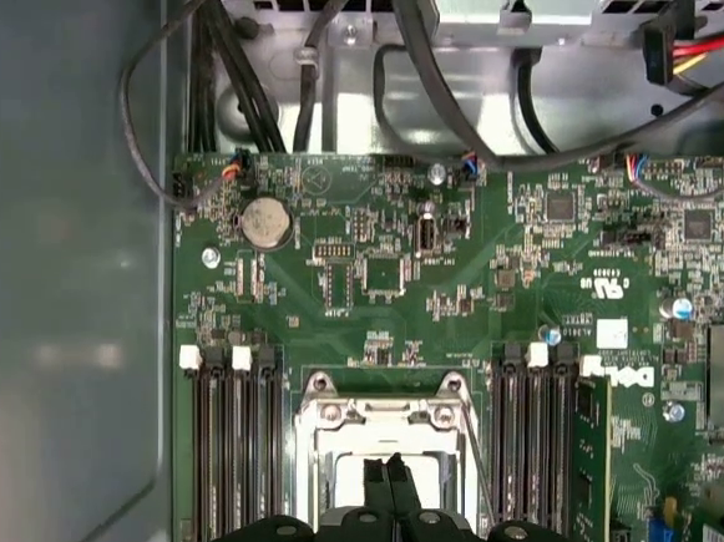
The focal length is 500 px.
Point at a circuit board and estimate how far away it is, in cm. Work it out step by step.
Pixel: (383, 273)
Edges: (175, 366), (708, 378)
Span in the image = sqrt((708 - 175)^2 + (378 - 366)^2) = 533 px
Actual span: about 21.9 cm
Depth = focal length * actual span / span in the image = 500 * 21.9 / 533 = 20.5 cm
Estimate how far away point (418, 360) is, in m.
0.207
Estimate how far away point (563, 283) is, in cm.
20.6
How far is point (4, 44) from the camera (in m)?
0.110
